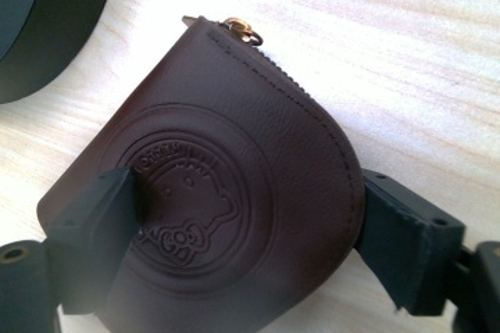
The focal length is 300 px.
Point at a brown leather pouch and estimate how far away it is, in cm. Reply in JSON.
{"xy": [236, 150], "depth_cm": 8.8}
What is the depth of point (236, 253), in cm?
9.4
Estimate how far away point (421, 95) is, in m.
0.099
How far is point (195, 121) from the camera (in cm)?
9.0
